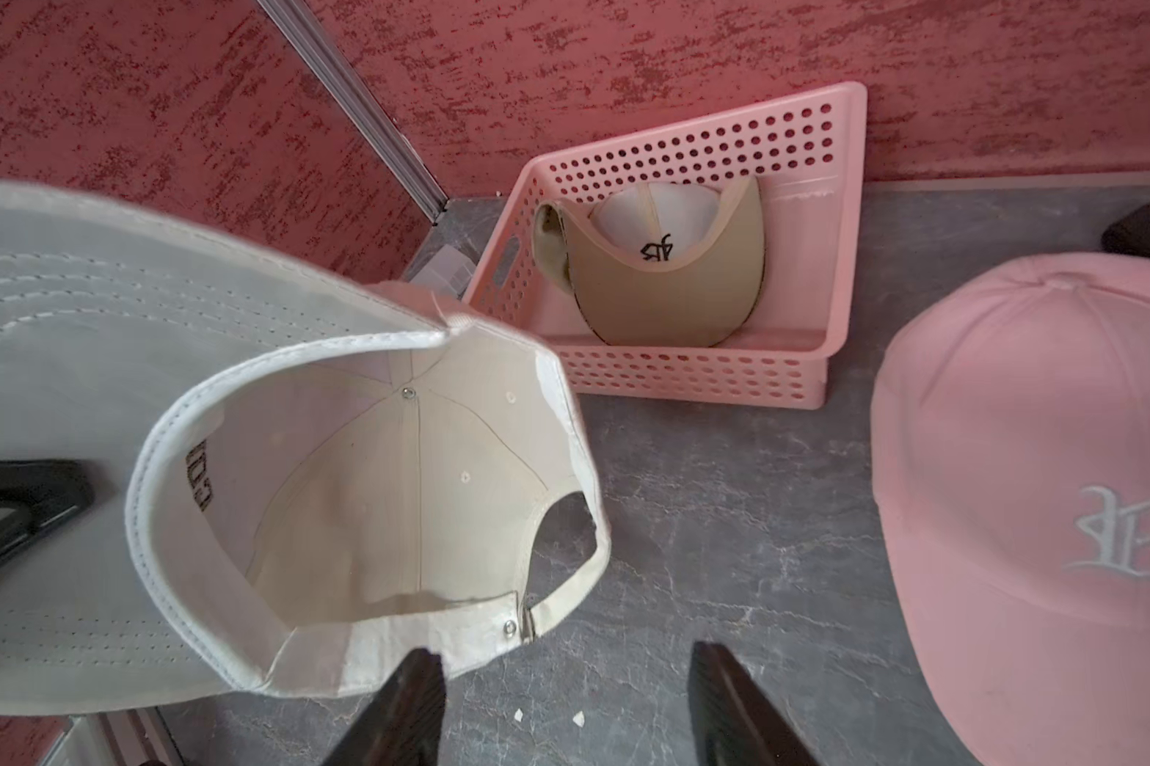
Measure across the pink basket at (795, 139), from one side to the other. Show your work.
Actual span: about 26.1 cm
Edges: (651, 397), (670, 125)
Apparent span = sqrt((670 - 651)^2 + (397 - 125)^2) = 273 px
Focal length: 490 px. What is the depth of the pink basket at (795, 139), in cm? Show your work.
Distance from the camera = focal length * actual span / apparent span = 490 * 26.1 / 273 = 46.8 cm
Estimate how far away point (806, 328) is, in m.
0.41
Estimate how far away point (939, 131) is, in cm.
41.1
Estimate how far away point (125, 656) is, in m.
0.18
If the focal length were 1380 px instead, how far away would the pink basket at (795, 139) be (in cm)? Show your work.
Distance from the camera = focal length * actual span / apparent span = 1380 * 26.1 / 273 = 131.9 cm
